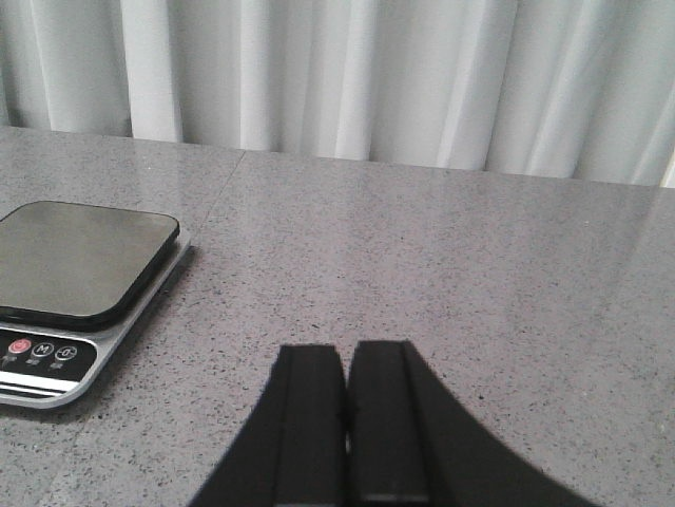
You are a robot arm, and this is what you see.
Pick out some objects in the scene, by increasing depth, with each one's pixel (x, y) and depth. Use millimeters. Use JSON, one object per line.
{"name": "black digital kitchen scale", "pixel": [75, 279], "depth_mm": 354}
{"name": "white curtain", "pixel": [584, 89], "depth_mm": 653}

